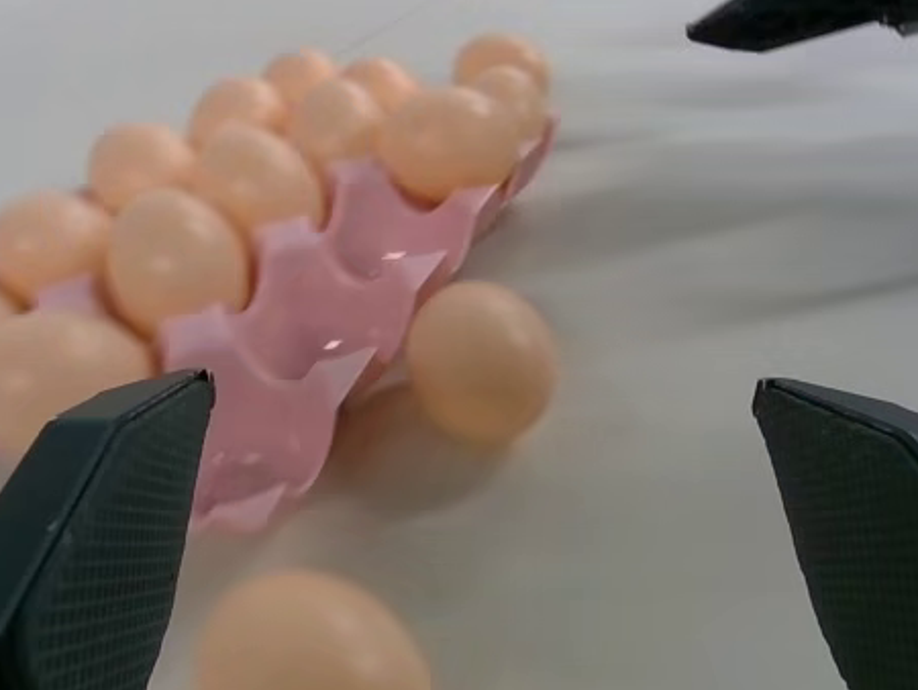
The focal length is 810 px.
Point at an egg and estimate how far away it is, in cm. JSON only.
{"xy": [482, 352], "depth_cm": 22.0}
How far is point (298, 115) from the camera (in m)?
0.282
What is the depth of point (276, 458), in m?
0.207
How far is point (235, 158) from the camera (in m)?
0.243
